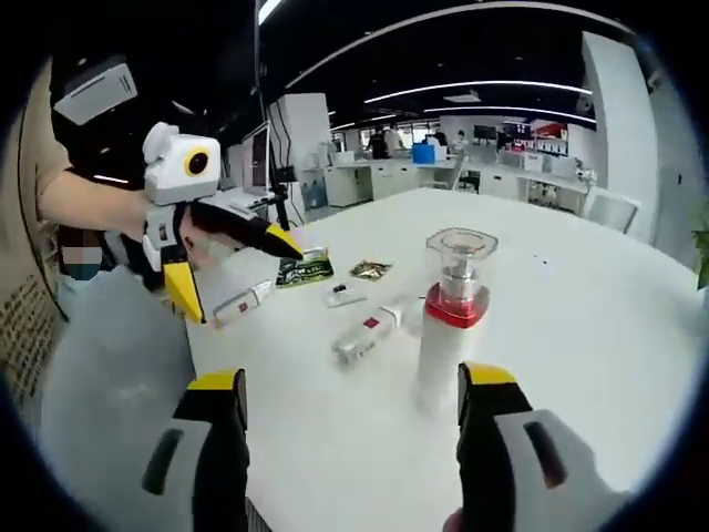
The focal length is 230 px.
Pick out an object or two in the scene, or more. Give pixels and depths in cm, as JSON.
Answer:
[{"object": "white pump bottle", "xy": [451, 321], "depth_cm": 13.2}, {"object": "gold sachet", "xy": [368, 268], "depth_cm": 46.3}, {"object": "slim white tube", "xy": [244, 302], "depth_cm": 37.0}, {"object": "green sachet", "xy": [306, 269], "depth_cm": 48.7}, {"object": "smaller white bottle", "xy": [371, 328], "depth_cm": 27.2}]

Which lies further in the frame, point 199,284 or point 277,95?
point 277,95

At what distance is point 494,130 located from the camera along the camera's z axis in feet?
12.32

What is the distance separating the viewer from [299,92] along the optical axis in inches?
157.79

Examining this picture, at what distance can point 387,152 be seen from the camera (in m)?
4.28

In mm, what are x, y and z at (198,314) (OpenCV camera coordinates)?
(-115, 36, 145)

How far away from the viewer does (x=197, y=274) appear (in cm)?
55.9

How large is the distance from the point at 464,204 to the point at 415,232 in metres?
0.38

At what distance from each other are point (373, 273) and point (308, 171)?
438.4 cm

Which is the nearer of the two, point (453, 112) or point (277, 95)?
point (277, 95)

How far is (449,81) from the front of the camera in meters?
3.49

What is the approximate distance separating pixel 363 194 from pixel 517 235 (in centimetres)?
376.6

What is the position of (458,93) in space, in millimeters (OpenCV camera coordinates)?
(2550, -4145, 4036)

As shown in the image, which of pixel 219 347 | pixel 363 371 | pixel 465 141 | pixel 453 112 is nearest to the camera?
pixel 363 371

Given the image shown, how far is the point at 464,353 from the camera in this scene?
0.14 metres

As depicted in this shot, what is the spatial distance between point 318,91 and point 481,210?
518.9 centimetres

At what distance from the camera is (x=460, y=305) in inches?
5.13

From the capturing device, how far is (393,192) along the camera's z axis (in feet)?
9.73
